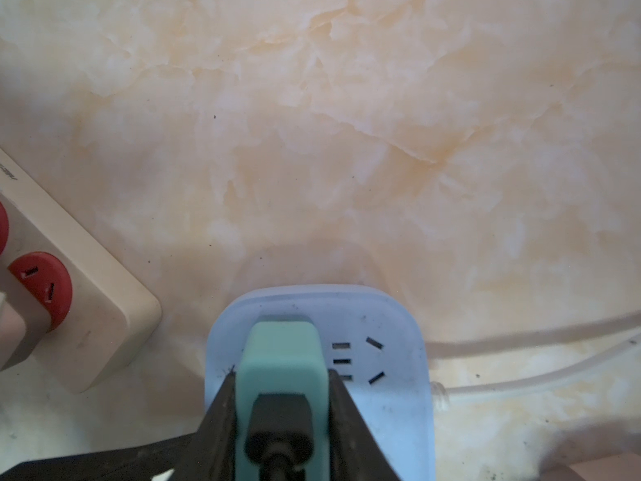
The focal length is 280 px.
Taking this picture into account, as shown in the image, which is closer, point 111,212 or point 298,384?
point 298,384

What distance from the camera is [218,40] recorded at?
0.502 feet

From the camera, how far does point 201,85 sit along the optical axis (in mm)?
152

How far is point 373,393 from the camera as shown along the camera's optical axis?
123 mm

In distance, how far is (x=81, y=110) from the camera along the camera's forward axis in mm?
147

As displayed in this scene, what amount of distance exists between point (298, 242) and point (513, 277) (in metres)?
0.11

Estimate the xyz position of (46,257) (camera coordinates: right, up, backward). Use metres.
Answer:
(-0.130, -0.008, -0.114)

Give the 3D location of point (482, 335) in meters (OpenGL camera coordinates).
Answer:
(0.082, -0.046, -0.158)

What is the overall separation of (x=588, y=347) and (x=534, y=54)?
0.14 meters

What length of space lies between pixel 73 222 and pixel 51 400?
0.10 metres

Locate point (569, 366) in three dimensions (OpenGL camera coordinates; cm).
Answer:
(12.3, -5.9, -16.0)

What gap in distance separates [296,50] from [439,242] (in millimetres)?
128

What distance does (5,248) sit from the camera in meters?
0.11

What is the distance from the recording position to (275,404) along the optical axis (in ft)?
0.23

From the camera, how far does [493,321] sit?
15.8 centimetres

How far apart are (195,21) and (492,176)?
7.42 inches

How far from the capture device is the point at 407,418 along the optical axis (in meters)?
0.12

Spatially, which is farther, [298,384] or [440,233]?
[440,233]

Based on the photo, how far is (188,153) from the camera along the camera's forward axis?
0.15 m

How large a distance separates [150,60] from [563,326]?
265mm
